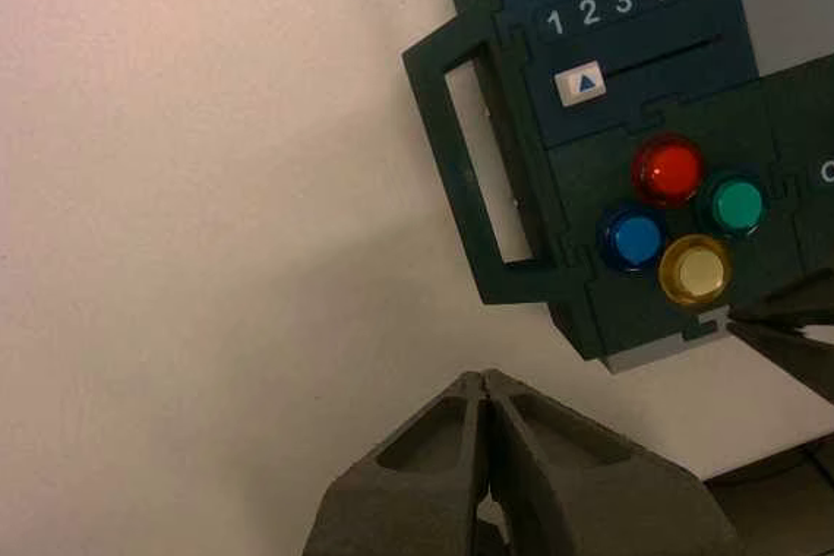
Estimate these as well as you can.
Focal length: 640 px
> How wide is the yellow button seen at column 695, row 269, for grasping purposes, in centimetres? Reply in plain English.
The true width of the yellow button seen at column 695, row 269 is 3.3 centimetres.
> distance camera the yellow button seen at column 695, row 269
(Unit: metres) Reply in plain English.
The yellow button seen at column 695, row 269 appears at a camera distance of 0.282 metres.
